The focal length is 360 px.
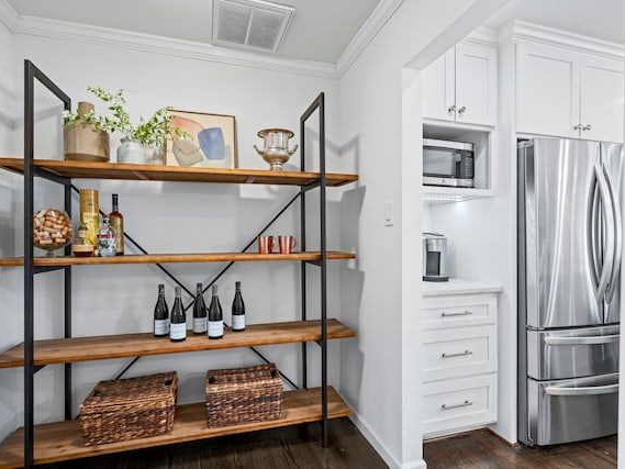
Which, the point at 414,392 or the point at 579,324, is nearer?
the point at 414,392

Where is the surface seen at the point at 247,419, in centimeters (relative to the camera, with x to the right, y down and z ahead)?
(-36, 101, 193)

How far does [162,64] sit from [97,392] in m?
1.96

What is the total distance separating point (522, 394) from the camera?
7.06ft

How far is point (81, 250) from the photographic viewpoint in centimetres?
171

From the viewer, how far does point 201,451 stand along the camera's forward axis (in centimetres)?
199

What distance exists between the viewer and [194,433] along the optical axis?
6.00ft

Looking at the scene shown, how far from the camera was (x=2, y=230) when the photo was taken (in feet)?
5.99

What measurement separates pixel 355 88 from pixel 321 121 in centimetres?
48

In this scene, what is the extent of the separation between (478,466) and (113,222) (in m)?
2.34

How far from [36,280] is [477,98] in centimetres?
284

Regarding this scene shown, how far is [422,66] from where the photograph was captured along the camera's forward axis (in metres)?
1.76

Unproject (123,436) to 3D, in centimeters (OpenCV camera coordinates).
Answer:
(-94, 101, 173)

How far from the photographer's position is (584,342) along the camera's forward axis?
2121 millimetres

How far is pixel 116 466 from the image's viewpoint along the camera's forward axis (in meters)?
1.85

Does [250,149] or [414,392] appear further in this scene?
[250,149]

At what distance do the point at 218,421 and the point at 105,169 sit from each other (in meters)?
1.42

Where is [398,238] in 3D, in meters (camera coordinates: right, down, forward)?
(0.43, 0.02, 1.81)

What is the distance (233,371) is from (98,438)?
2.45 feet

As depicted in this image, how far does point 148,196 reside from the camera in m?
2.16

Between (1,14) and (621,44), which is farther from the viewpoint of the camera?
(621,44)
